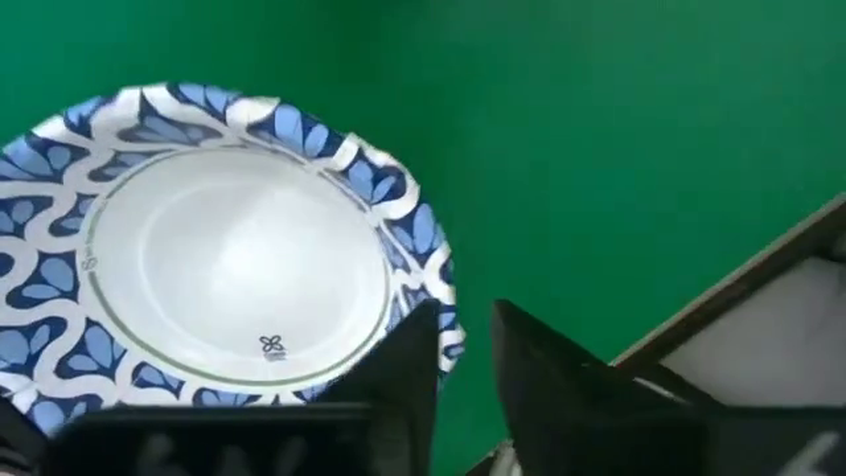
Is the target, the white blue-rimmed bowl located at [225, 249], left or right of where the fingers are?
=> left
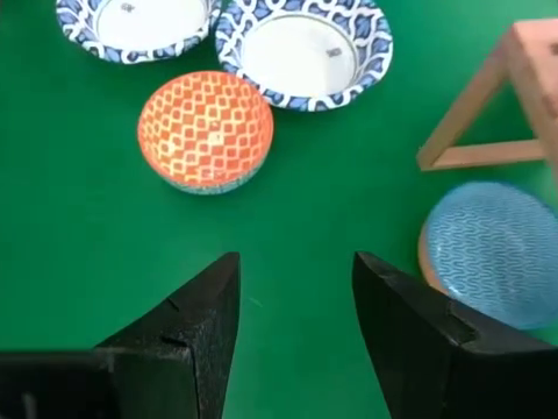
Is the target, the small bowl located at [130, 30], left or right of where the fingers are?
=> left
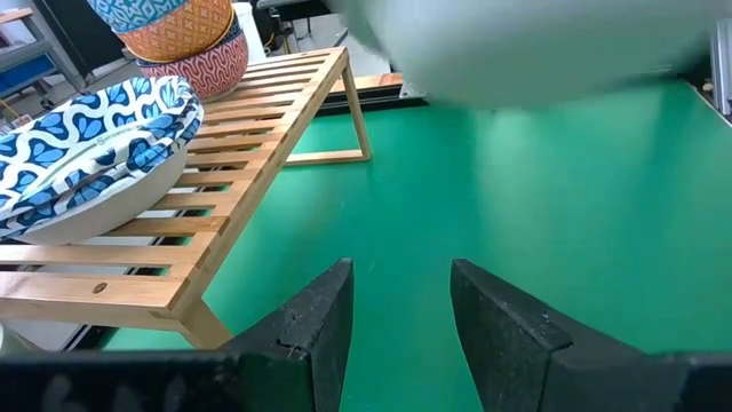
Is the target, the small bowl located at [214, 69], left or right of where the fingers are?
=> left
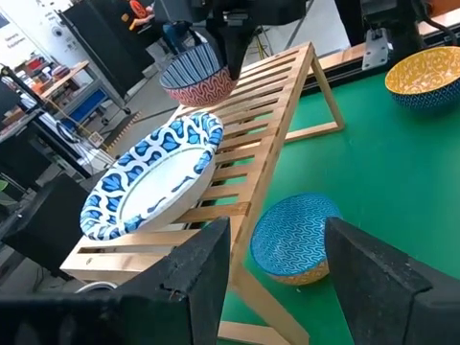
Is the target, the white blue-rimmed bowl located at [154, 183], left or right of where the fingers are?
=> left
